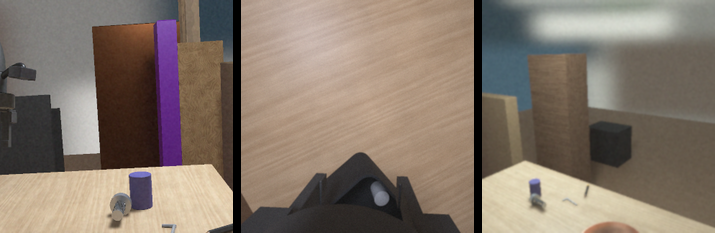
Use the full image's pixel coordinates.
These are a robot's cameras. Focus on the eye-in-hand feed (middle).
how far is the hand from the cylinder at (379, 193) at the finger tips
91 mm.
